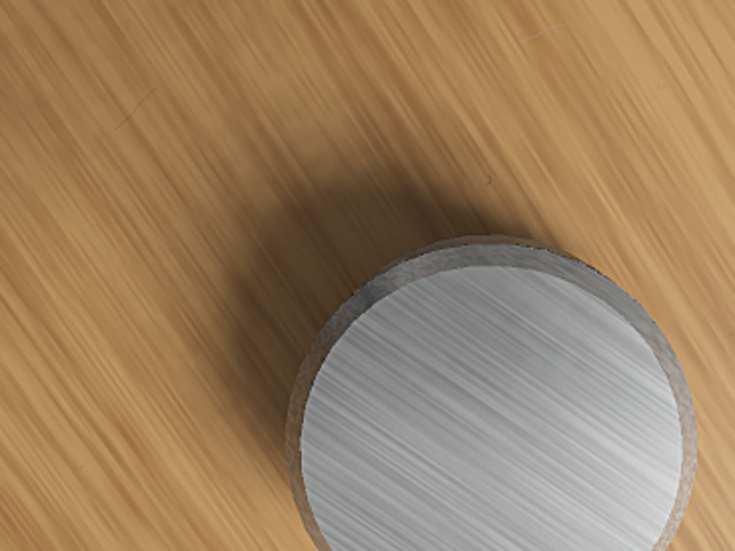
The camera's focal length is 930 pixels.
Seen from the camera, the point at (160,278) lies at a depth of 225mm.
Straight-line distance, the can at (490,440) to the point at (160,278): 90mm.
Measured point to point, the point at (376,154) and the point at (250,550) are 102mm apart.
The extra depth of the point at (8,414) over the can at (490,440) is 48mm.
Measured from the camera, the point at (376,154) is 216mm away.
